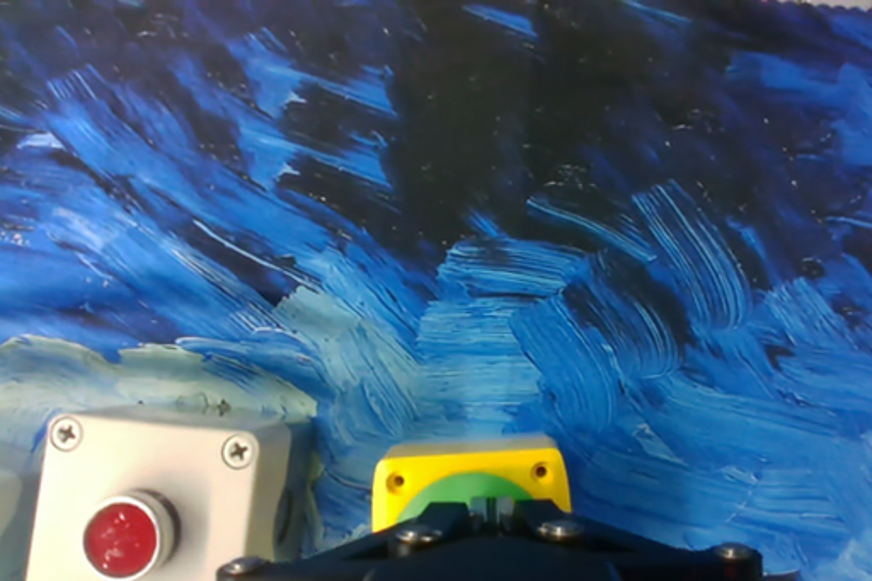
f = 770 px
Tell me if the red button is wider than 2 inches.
no
